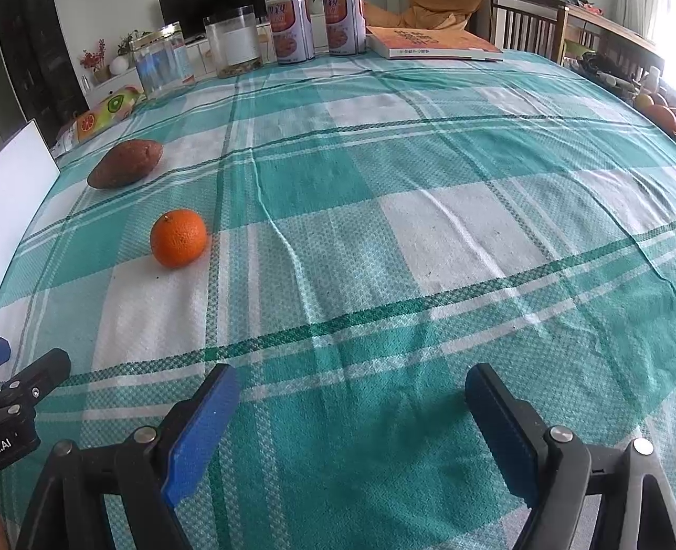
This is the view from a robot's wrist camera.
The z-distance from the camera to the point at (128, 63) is one hundred ninety centimetres.
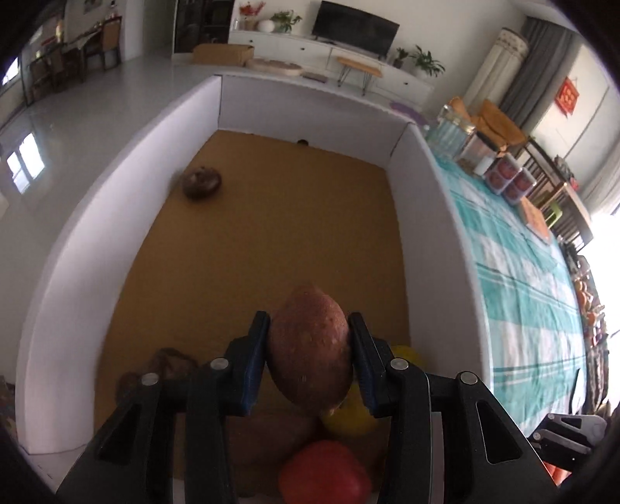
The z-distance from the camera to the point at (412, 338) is twenty-two centimetres.
